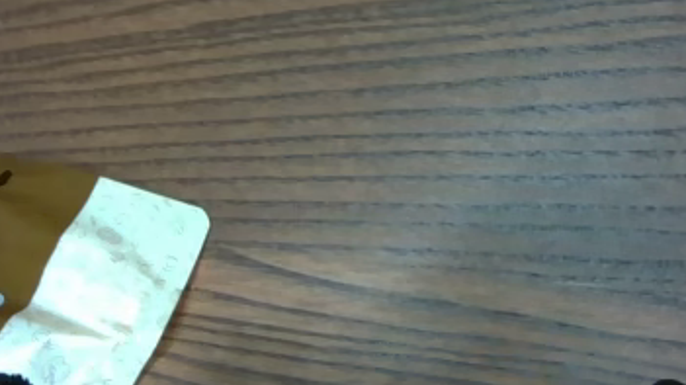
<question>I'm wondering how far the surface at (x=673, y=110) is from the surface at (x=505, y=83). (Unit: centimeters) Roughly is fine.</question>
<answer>About 5 centimeters.</answer>
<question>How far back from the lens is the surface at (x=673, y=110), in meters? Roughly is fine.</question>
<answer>About 0.19 meters.</answer>
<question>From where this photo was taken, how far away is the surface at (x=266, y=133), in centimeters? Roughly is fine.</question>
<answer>About 21 centimeters.</answer>
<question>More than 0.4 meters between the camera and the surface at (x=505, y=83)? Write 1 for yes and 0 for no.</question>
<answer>0</answer>
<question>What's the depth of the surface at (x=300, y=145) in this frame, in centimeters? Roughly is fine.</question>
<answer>About 21 centimeters.</answer>
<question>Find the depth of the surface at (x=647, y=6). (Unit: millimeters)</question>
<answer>About 196 millimeters.</answer>
